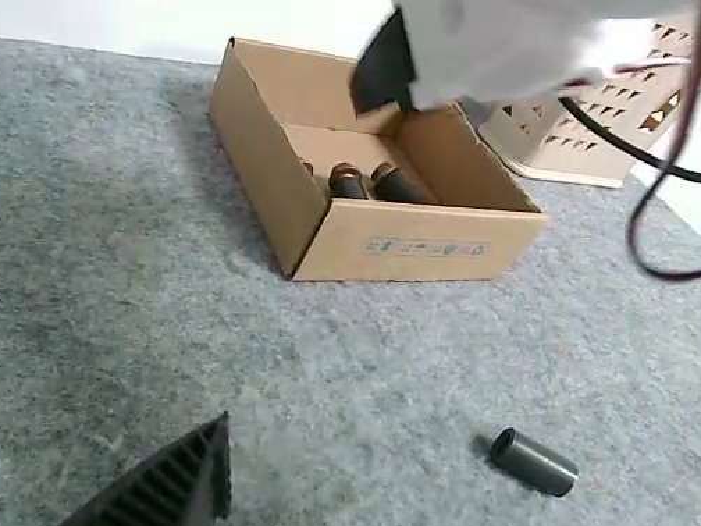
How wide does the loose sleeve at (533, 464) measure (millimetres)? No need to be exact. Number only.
19
